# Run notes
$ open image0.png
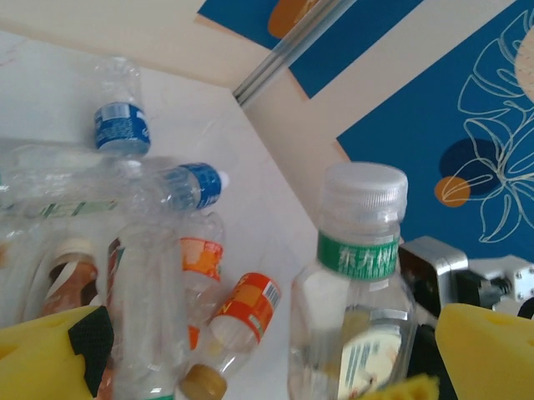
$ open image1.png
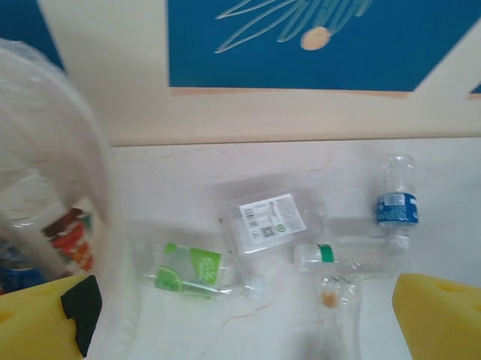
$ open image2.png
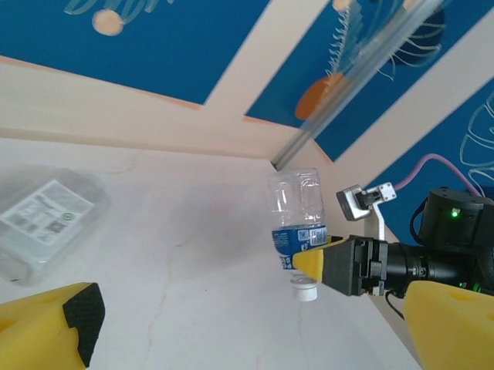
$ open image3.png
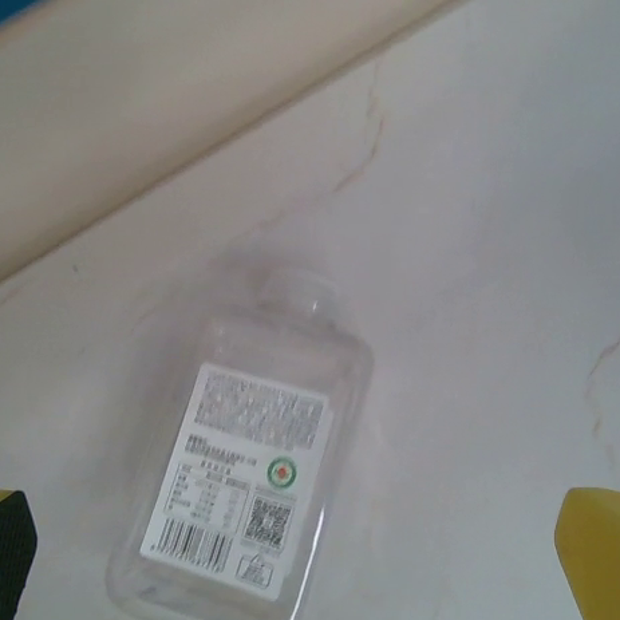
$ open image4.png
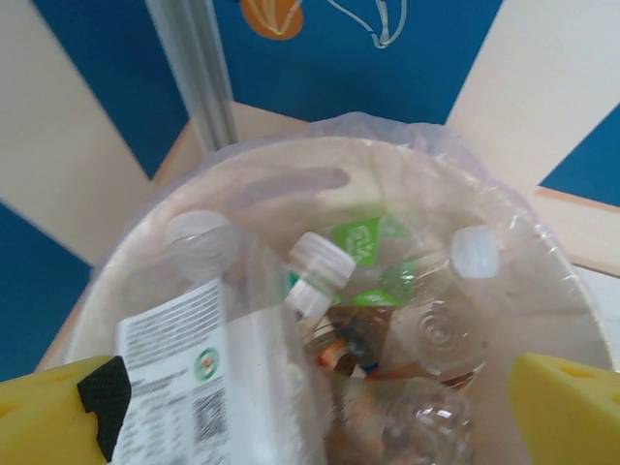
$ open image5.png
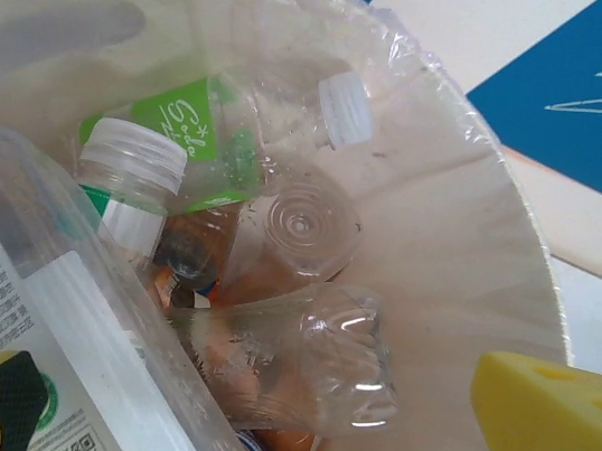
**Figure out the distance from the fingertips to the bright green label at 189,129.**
14 centimetres away.

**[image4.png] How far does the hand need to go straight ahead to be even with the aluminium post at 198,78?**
Roughly 38 centimetres ahead of the tips.

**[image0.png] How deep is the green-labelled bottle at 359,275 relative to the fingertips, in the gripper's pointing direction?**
The green-labelled bottle at 359,275: 5 centimetres.

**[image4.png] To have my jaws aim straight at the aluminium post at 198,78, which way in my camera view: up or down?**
Shift up.

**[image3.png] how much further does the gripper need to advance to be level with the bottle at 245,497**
Estimated 10 centimetres.

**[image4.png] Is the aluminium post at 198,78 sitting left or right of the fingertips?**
For the aluminium post at 198,78, it's left.

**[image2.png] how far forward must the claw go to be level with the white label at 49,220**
22 centimetres in the pointing direction.

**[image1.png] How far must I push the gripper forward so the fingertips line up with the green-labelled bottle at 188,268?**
The green-labelled bottle at 188,268 is 21 centimetres ahead.

